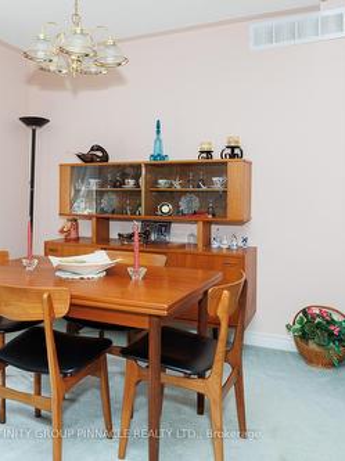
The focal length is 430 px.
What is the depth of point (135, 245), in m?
2.165
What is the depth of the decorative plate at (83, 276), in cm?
225.4
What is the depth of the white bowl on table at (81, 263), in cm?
227.7
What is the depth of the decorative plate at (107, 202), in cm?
394.6
